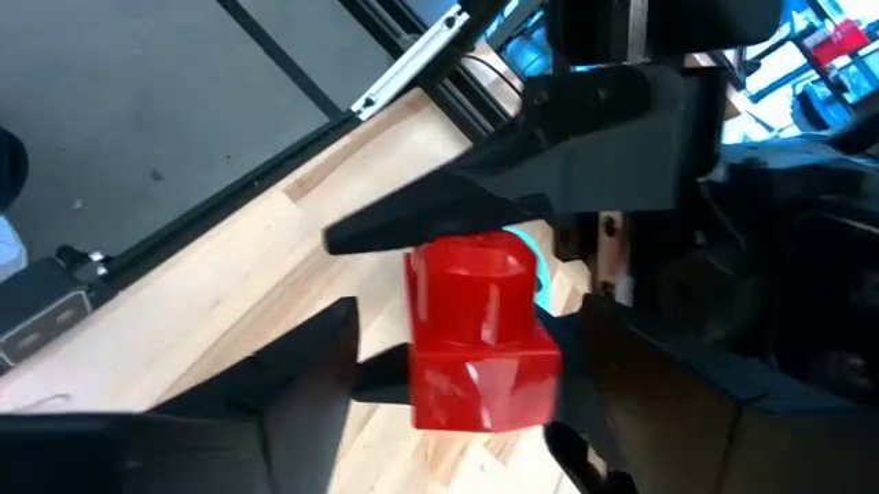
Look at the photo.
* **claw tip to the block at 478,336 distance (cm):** 1.1
